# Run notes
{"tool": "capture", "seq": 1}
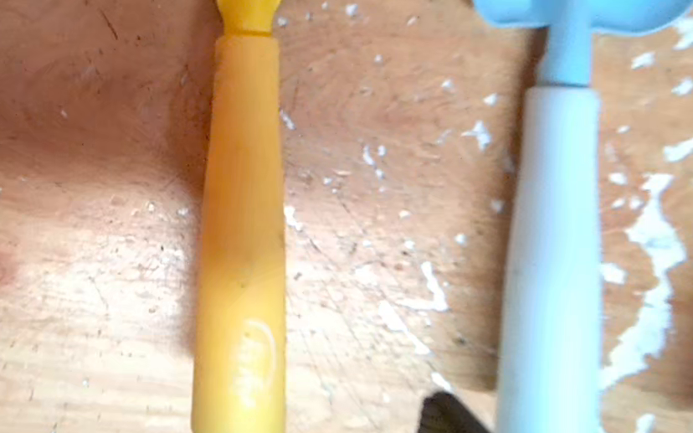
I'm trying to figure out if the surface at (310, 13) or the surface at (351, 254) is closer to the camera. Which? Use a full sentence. In this photo, of the surface at (310, 13) and the surface at (351, 254), the one closer to the camera is the surface at (310, 13).
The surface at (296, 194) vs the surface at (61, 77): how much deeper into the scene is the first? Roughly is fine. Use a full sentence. Relative to the surface at (61, 77), the surface at (296, 194) is further back by 35 millimeters.
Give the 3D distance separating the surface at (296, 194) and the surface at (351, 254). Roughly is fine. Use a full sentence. Measured in 3D, the distance from the surface at (296, 194) to the surface at (351, 254) is 26 millimeters.
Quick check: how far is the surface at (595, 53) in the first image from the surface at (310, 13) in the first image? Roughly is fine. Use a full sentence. A straight line from the surface at (595, 53) in the first image to the surface at (310, 13) in the first image would be 90 millimeters long.
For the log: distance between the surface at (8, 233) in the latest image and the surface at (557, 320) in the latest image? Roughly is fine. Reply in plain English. Straight-line distance, the surface at (8, 233) in the latest image to the surface at (557, 320) in the latest image: 156 millimeters.
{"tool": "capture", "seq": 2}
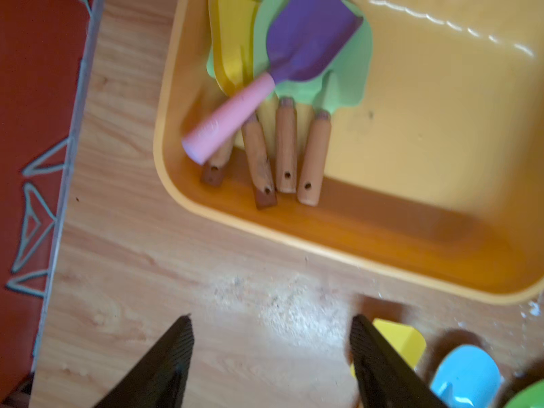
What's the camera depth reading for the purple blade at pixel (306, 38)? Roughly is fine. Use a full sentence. The range from the camera to the purple blade at pixel (306, 38) is 216 millimeters.
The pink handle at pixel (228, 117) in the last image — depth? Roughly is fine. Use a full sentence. The pink handle at pixel (228, 117) in the last image lies at roughly 198 millimeters from the camera.
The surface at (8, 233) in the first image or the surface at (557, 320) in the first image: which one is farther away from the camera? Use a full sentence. Given the surface at (8, 233) in the first image and the surface at (557, 320) in the first image, the farther one from the lens is the surface at (557, 320) in the first image.
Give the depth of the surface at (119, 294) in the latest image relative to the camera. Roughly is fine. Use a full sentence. From the lens, the surface at (119, 294) in the latest image is about 280 millimeters away.
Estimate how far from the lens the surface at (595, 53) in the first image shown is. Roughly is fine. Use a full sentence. The surface at (595, 53) in the first image shown lies at roughly 193 millimeters from the camera.
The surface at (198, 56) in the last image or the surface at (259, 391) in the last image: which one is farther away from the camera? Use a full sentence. Of the surface at (198, 56) in the last image and the surface at (259, 391) in the last image, the one farther from the camera is the surface at (259, 391) in the last image.
